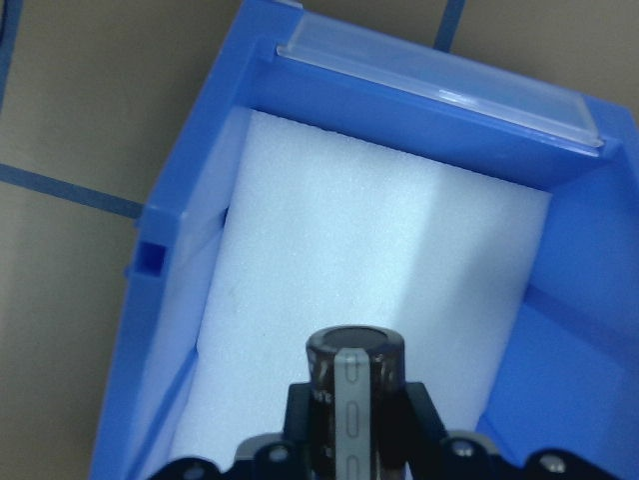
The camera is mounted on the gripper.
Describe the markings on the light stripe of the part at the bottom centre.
The grey stripe has a column of elongated oval outlines running down it.
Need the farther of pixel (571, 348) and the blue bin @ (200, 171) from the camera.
Pixel (571, 348).
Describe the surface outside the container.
It is a dull brownish-grey surface marked with dark blue lines.
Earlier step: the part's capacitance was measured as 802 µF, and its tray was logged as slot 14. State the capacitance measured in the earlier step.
802 µF
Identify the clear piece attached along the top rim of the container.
It is a transparent plastic cover that looks like a label holder.
